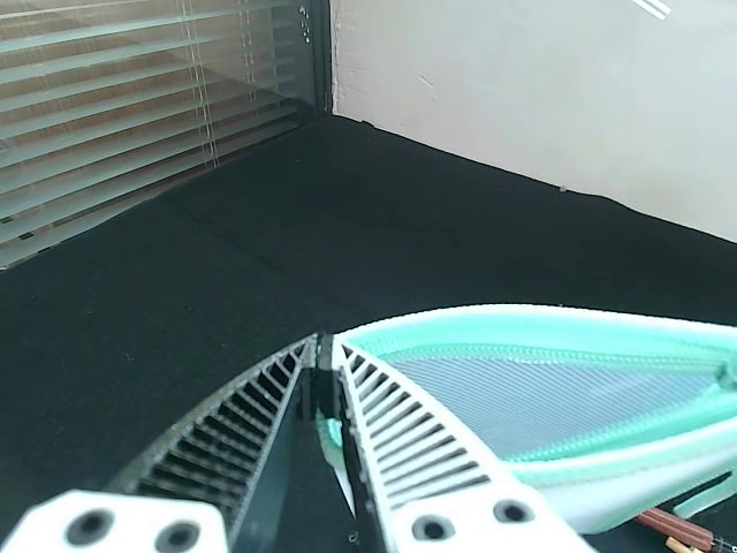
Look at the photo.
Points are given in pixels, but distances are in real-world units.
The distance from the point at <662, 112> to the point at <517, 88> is 152 mm.
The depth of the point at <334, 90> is 777 mm.
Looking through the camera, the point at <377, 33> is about 656 mm away.
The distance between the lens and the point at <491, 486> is 82 mm.
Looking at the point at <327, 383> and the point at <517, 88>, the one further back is the point at <517, 88>.
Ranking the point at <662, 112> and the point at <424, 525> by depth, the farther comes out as the point at <662, 112>.
